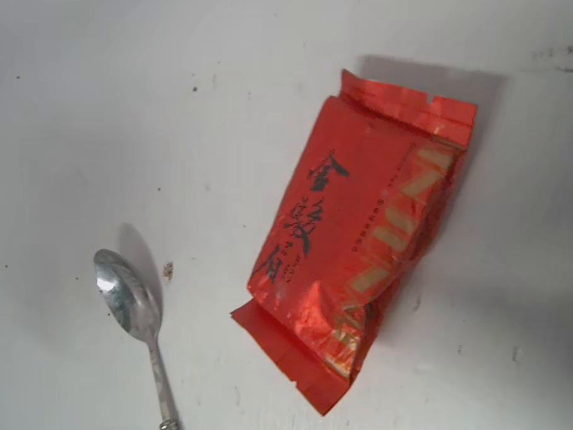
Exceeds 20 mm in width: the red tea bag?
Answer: yep
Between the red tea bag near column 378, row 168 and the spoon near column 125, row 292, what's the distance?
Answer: 169 mm
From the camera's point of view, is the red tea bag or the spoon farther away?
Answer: the spoon
